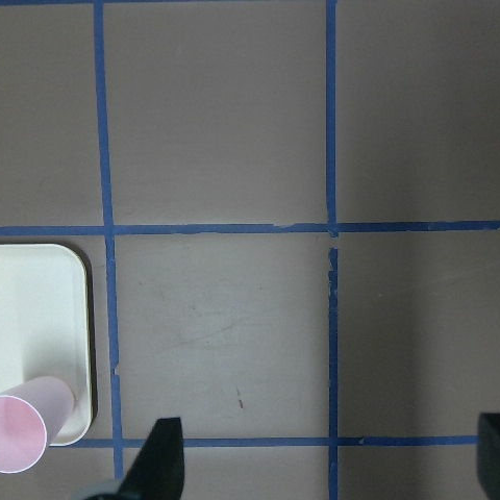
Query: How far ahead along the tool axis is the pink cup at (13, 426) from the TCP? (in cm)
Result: 29.8 centimetres or so.
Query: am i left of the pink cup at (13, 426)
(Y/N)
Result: N
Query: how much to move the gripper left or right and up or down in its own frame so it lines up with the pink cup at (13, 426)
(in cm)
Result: It's 28.8 centimetres to the left and 15.0 centimetres down in the gripper's frame.
